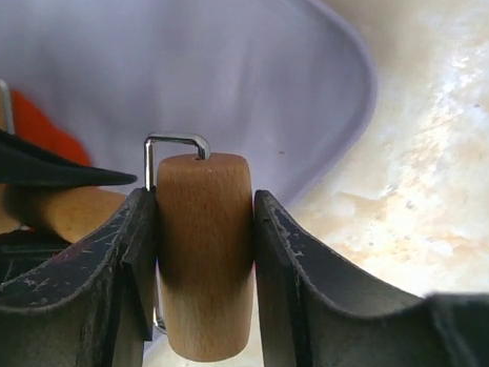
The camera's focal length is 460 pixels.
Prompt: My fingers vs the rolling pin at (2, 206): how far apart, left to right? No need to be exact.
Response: 9 centimeters left.

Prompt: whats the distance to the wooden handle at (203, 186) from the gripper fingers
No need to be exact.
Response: 2 centimeters.

